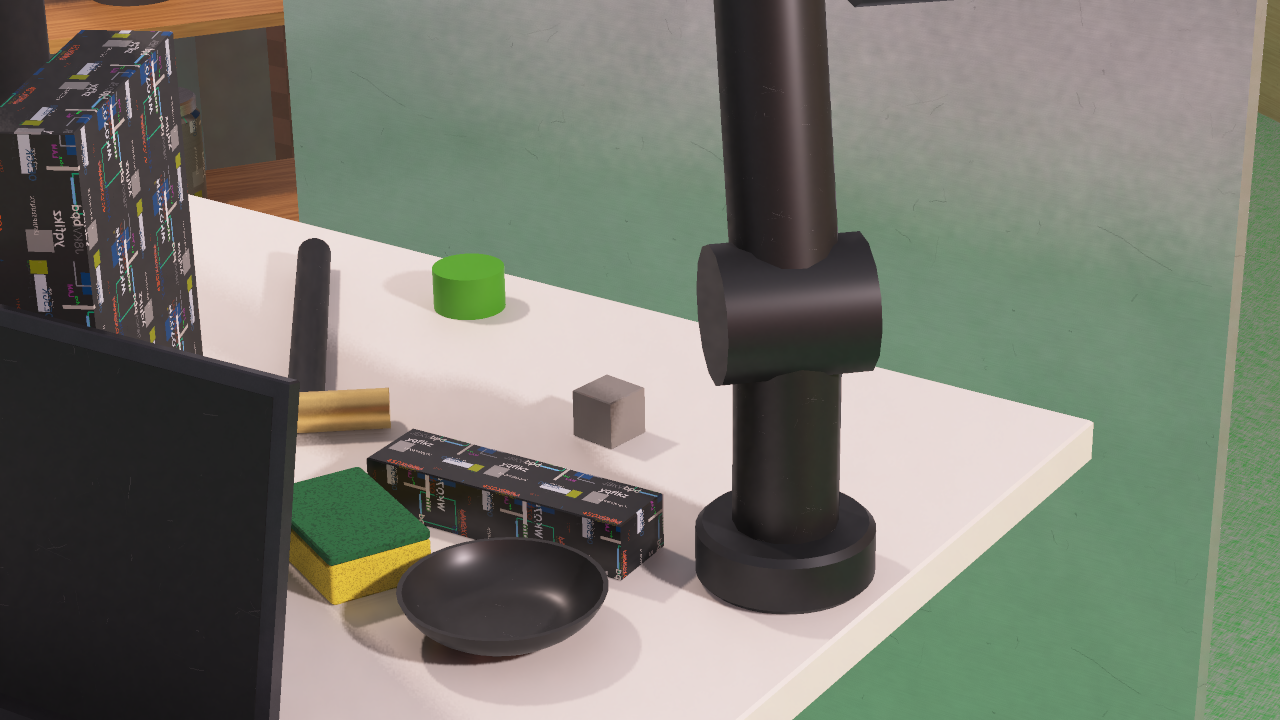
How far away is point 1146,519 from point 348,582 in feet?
2.321

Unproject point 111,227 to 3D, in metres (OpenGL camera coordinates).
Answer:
(-0.279, 0.070, -1.339)

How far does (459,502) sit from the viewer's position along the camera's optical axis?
150.4 centimetres

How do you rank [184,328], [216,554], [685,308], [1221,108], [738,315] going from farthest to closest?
1. [685,308]
2. [1221,108]
3. [184,328]
4. [738,315]
5. [216,554]

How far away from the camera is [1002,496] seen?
155.2cm

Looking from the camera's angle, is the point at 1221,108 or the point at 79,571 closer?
the point at 79,571

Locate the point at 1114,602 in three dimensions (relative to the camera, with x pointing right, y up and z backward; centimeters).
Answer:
(36.1, -18.5, -193.3)

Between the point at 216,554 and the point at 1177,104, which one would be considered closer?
the point at 216,554

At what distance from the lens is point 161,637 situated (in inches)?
49.41

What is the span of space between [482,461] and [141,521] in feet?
1.029

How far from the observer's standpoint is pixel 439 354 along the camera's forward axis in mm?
1759

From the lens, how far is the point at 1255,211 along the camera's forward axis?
4586mm

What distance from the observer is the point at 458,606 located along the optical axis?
1.428 meters

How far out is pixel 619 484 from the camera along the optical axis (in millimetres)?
1493

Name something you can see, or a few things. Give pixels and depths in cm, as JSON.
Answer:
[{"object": "hammer", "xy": [313, 355], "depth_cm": 170.0}, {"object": "bowl", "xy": [502, 595], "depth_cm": 143.9}]

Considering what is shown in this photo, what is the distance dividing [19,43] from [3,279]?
0.303 m

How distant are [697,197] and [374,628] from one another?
698 millimetres

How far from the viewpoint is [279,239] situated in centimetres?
196.4
